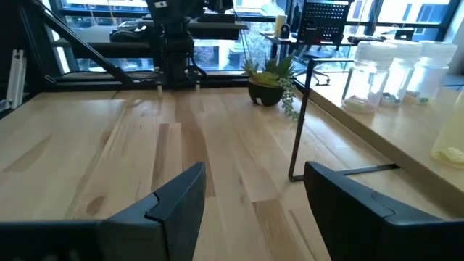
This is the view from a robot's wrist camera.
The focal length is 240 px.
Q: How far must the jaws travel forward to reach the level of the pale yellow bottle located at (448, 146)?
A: About 64 mm along the axis.
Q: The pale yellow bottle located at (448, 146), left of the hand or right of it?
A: That's right.
